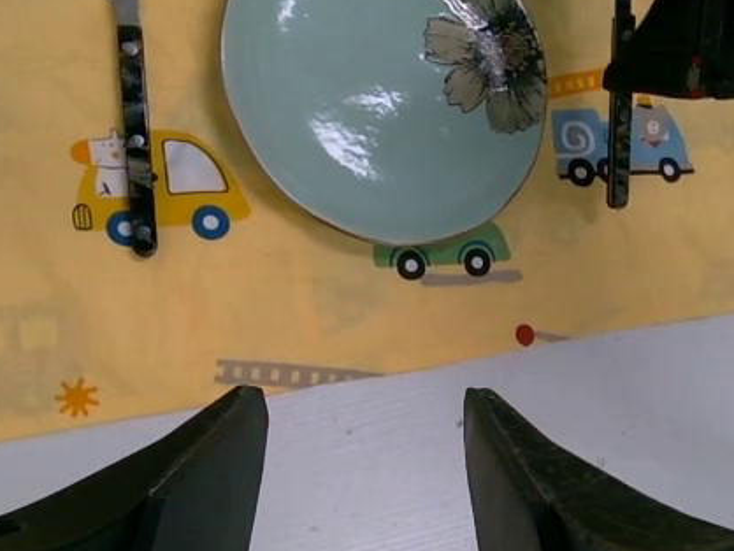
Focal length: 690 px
side offset the fork at <132, 88>: Left 12.2 centimetres.
end effector to the fork at <132, 88> axial: 22.8 centimetres.
